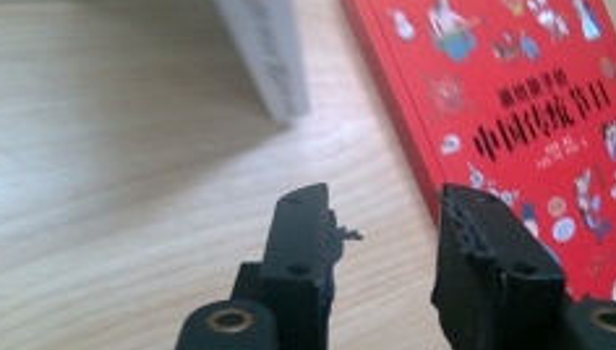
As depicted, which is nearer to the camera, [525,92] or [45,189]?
[45,189]

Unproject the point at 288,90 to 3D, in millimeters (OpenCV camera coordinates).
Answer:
(-6, -28, 195)

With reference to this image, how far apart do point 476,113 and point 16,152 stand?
19.7 cm

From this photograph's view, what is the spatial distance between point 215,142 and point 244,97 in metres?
0.024

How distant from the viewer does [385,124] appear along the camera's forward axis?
263 mm

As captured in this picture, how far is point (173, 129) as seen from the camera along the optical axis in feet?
0.724

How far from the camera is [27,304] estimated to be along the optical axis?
18.5 centimetres

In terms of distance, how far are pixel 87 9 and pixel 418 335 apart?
0.187 m

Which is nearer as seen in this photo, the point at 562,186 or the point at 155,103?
the point at 155,103

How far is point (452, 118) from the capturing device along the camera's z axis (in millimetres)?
267

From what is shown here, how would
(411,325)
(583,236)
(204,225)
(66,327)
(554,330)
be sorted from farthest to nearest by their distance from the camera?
1. (583,236)
2. (411,325)
3. (204,225)
4. (66,327)
5. (554,330)

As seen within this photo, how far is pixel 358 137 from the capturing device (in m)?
0.256

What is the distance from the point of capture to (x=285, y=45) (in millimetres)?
154

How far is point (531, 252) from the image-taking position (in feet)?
0.270

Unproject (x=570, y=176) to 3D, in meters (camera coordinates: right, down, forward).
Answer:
(0.137, 0.001, 0.291)

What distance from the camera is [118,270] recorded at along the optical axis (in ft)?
0.654

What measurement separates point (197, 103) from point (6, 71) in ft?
0.216

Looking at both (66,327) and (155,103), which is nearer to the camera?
(66,327)

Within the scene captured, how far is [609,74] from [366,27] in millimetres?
163

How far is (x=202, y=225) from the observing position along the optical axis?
0.216 m

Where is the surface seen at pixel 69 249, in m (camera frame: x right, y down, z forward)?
(-0.081, 0.026, 0.194)

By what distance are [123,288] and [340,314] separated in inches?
3.39

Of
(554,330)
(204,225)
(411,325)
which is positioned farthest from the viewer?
(411,325)
